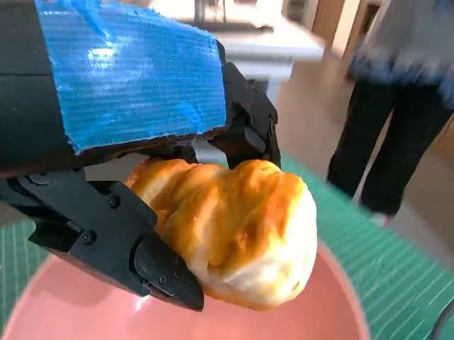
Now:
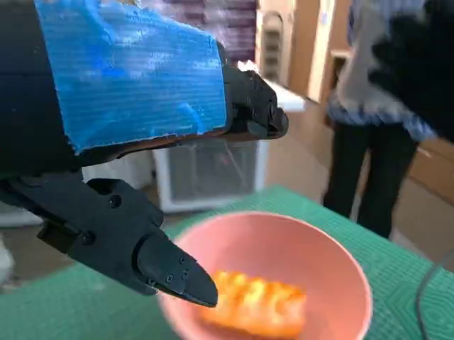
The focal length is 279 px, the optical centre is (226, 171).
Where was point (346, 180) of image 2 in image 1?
[359, 147]
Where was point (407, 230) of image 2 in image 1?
[418, 205]
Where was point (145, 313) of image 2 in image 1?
hidden
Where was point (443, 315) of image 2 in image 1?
out of view
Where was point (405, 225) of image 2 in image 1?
[416, 200]
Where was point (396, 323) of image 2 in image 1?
out of view
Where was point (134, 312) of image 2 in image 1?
hidden
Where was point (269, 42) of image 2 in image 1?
out of view
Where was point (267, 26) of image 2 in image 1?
out of view
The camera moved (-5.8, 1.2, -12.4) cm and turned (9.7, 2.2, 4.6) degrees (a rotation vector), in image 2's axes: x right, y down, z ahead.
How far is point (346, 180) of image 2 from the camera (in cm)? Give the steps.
In image 1: (359, 147)
Lens distortion: small
With the camera's turn undone = (359, 147) rotated by (-9.7, -2.2, -4.6) degrees = (345, 184)
Shift in y = 184 - 180 = 4 px, too small to triangulate
Depth ≈ 124.4 cm
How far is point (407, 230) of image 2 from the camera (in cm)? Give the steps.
In image 1: (418, 205)
Lens distortion: small
With the camera's turn undone = (418, 205) rotated by (-9.7, -2.2, -4.6) degrees = (412, 237)
Shift in y = 237 - 230 = 7 px, too small to triangulate
Depth ≈ 156.4 cm
